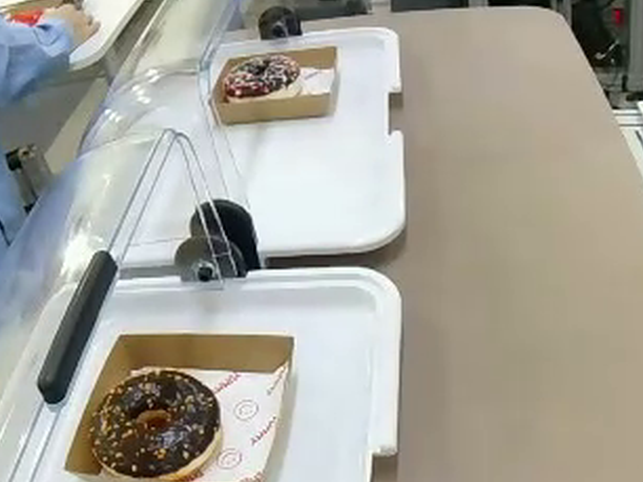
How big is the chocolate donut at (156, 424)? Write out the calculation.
Physical size ≈ 9.4 cm
Edges: (91, 426), (219, 426)
Size in pixels = 219 - 91 = 128 px
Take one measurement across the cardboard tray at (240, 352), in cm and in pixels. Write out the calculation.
Physical size ≈ 14.9 cm
Edges: (86, 404), (285, 417)
Size in pixels = √((285 - 86)² + (417 - 404)²) = 199 px
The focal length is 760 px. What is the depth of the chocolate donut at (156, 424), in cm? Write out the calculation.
Distance = focal length · physical size / size in pixels = 760 · 9.4 / 128 = 55.8 cm
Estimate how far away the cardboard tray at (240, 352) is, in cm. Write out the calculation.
Distance = focal length · physical size / size in pixels = 760 · 14.9 / 199 = 56.9 cm
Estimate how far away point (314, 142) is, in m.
0.837
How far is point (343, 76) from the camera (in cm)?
95.6
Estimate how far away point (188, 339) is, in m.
0.592
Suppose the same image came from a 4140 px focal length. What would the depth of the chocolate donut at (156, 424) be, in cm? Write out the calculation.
Distance = focal length · physical size / size in pixels = 4140 · 9.4 / 128 = 304.0 cm
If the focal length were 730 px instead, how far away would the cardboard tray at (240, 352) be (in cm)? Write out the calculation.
Distance = focal length · physical size / size in pixels = 730 · 14.9 / 199 = 54.7 cm
